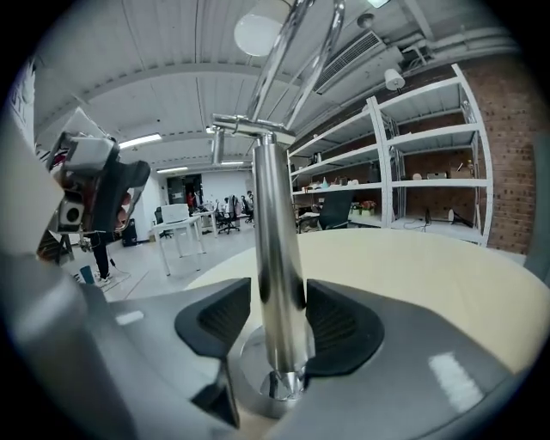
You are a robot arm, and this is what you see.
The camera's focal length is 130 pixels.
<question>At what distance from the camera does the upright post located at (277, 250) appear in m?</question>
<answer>0.08</answer>
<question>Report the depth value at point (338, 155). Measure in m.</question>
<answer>2.14</answer>
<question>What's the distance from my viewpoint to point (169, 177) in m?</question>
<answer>4.27</answer>
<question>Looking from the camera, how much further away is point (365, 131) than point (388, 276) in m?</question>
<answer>1.24</answer>
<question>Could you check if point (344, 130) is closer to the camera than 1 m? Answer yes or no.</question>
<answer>no</answer>
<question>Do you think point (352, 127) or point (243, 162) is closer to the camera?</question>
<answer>point (352, 127)</answer>
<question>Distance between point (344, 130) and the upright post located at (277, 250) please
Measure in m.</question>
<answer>2.04</answer>
